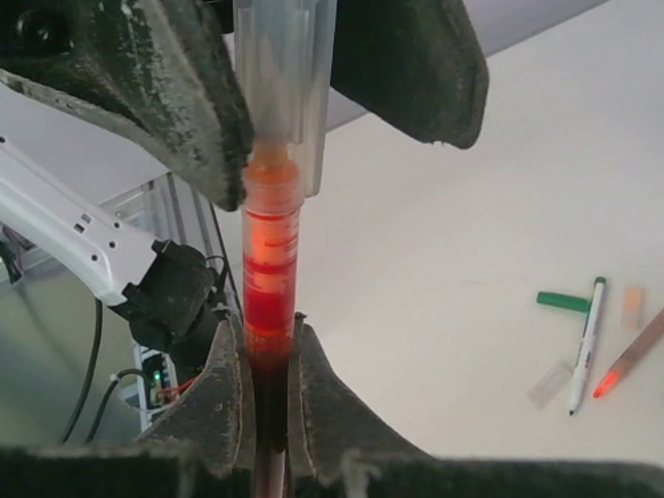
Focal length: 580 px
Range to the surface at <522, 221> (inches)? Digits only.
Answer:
23.6
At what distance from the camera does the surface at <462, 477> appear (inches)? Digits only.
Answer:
1.3
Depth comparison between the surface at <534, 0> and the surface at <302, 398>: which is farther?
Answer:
surface at <534, 0>
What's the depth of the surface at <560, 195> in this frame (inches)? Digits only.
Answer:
23.9
